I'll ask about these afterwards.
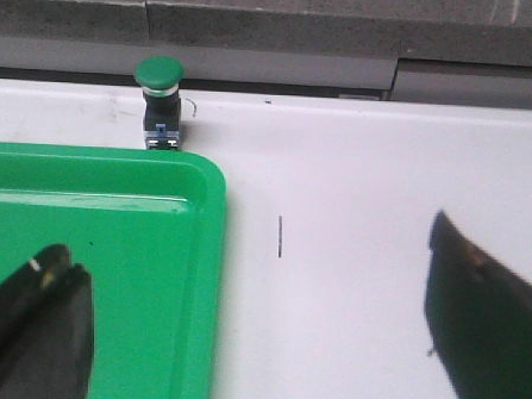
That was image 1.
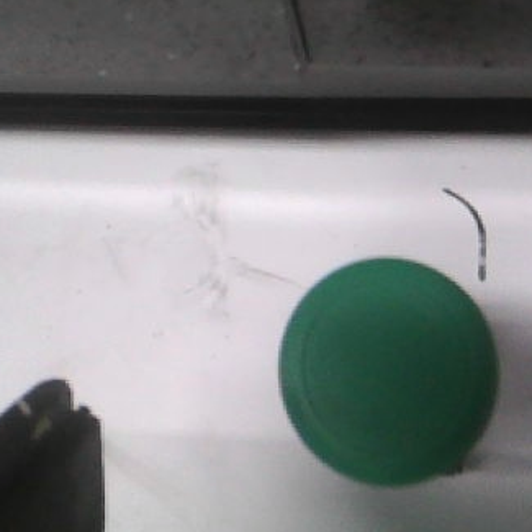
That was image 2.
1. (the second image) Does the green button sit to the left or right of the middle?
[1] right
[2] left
1
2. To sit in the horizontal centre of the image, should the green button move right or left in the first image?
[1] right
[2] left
1
